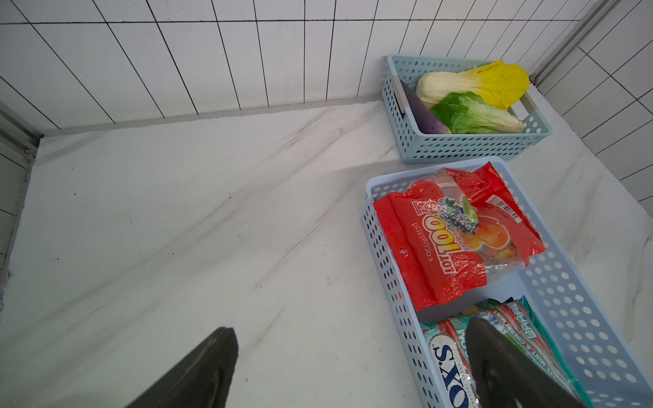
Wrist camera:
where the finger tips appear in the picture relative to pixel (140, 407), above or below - above
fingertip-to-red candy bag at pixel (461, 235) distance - 0.206 m
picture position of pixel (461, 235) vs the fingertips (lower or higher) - higher
